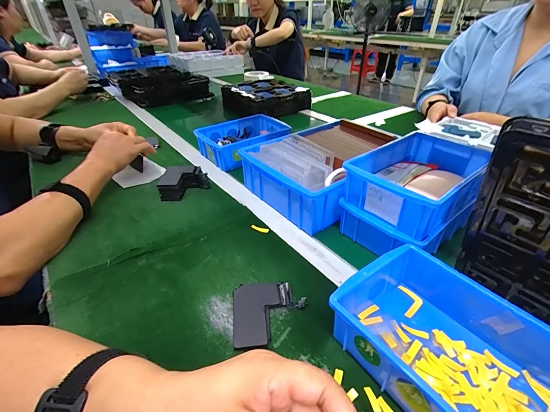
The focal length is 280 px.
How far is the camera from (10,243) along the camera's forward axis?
36.0 cm

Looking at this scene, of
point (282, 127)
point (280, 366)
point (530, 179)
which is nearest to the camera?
point (280, 366)

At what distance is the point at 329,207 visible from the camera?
1.409 feet

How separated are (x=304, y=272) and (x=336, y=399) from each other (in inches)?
8.51

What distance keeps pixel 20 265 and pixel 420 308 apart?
1.615 feet

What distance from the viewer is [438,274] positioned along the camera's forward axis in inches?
12.17

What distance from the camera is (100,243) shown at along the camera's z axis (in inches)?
17.24

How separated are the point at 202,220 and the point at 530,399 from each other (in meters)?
0.440

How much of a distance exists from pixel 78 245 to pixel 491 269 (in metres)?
0.548

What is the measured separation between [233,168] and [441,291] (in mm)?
457

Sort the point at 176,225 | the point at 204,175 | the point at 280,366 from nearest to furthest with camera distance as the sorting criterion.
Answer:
the point at 280,366
the point at 176,225
the point at 204,175

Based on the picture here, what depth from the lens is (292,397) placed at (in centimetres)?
16.7

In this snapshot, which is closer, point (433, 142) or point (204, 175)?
point (433, 142)

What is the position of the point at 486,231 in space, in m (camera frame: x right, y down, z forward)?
(0.204, 0.025, 0.275)

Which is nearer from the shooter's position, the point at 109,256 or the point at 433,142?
the point at 109,256

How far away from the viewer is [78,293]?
1.182ft

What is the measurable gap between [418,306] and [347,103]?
98.6 centimetres

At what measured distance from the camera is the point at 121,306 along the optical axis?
342 mm

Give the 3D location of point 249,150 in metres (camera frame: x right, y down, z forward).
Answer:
(-0.047, -0.103, 0.531)

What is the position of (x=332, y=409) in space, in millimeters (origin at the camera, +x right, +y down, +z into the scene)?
(33, 117, 163)

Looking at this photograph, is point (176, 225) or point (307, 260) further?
point (176, 225)

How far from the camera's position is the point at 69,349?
22.3 centimetres

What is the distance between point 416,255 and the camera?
0.321 meters
